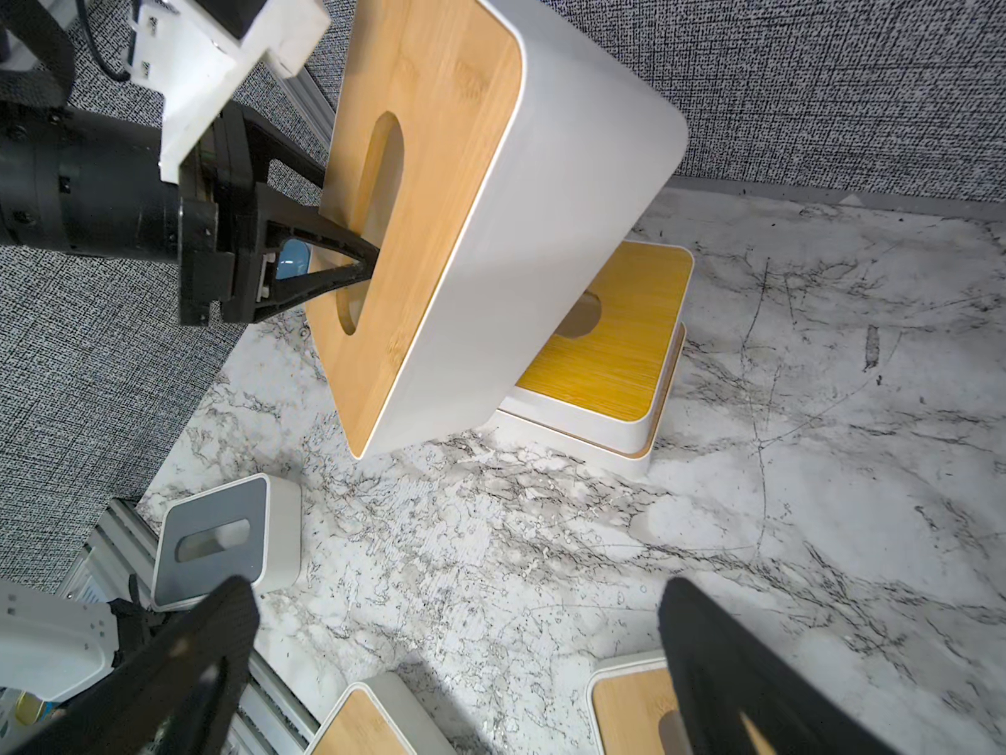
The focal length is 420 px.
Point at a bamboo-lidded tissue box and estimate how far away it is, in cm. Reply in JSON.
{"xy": [505, 145], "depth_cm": 12.8}
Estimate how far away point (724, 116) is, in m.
0.450
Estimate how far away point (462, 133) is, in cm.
14.3
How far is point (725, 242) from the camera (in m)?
0.488
